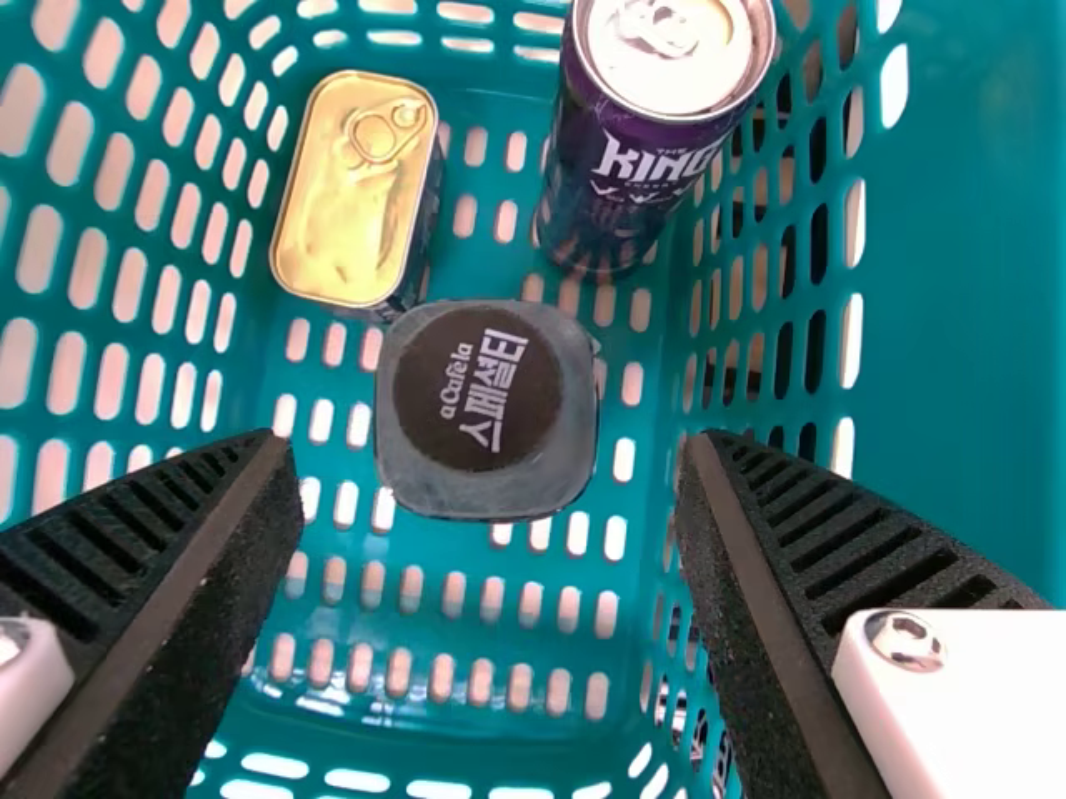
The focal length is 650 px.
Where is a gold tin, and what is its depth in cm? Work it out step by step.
Position in the image: (352, 192)
Edges: (336, 305), (389, 76)
Span in the image = √((389 - 336)² + (305 - 76)²) = 235 px
Physical span ≈ 10.1 cm
Distance = focal length × physical span / span in the image = 650 × 10.1 / 235 = 27.9 cm
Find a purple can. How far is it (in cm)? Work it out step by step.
Position in the image: (642, 150)
Edges: (555, 119), (723, 144)
Span in the image = √((723 - 555)² + (144 - 119)²) = 170 px
Physical span ≈ 4.9 cm
Distance = focal length × physical span / span in the image = 650 × 4.9 / 170 = 18.7 cm
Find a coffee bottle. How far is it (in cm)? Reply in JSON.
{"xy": [485, 410], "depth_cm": 15.1}
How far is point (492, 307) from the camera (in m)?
0.159
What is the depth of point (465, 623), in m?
0.300
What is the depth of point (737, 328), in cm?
24.3
